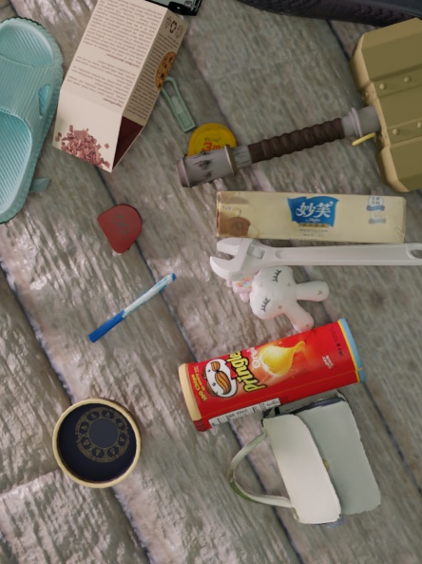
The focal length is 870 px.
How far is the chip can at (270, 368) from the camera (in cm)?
108.0
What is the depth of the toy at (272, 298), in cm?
110.0
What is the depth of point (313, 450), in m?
1.047
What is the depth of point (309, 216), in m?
1.007
